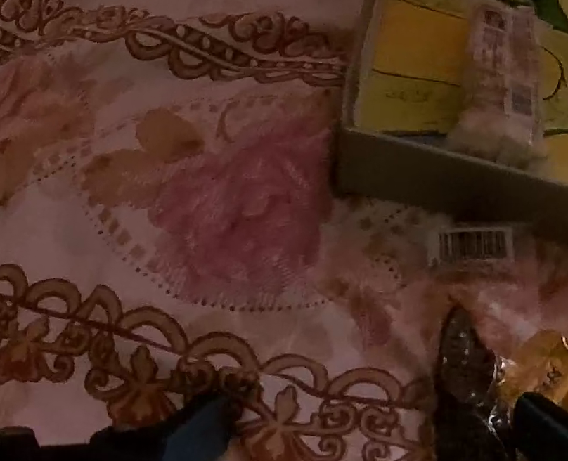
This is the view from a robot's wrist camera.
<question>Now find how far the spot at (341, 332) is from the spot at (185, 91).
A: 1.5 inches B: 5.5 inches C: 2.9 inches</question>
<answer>B</answer>
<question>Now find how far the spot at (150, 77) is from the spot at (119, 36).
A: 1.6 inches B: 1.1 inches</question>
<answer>A</answer>
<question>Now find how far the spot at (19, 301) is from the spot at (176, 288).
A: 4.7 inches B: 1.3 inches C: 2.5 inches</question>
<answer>C</answer>
